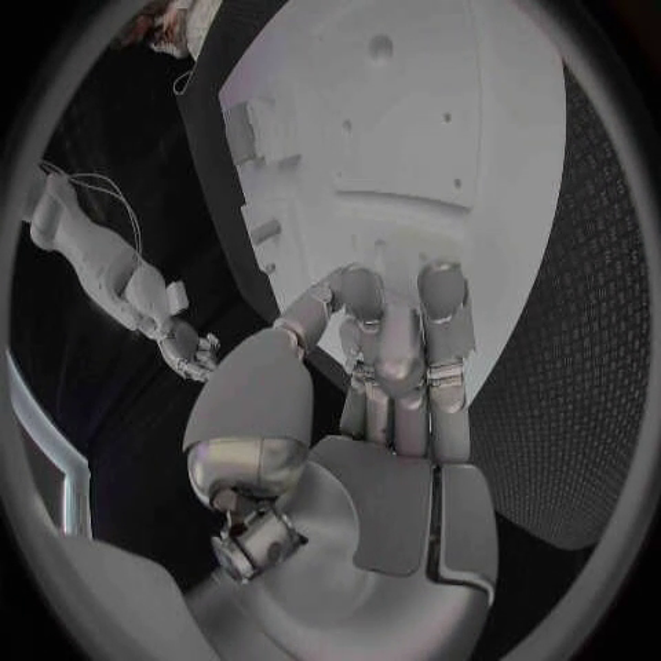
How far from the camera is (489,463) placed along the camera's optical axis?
0.16 meters

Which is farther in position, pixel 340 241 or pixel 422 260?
pixel 340 241

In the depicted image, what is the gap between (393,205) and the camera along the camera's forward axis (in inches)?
4.56

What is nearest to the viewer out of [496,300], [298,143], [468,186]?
[468,186]

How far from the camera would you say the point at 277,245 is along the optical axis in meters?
0.24

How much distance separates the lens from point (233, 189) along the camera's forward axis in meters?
0.28

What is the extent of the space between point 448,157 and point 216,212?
0.55m

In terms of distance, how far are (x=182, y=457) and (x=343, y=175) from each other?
1.03m

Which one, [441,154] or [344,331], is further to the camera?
[344,331]

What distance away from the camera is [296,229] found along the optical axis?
0.20 m

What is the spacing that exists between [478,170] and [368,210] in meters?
0.08

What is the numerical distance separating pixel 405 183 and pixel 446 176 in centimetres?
2.6

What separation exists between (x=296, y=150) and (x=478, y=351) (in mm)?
202

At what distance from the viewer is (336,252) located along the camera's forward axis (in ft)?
0.57

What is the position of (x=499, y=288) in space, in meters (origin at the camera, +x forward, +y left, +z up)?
(0.089, -0.103, 0.021)

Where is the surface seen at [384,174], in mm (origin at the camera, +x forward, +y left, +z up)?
(102, -32, 80)

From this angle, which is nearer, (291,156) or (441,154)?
(441,154)

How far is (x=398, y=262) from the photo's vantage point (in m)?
0.13

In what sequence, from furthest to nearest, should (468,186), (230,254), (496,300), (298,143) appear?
(230,254), (298,143), (496,300), (468,186)

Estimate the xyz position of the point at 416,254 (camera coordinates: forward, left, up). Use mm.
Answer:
(116, -55, 41)

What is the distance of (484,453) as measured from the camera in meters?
0.17

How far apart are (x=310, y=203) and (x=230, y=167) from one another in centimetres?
21.2

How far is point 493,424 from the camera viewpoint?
142mm
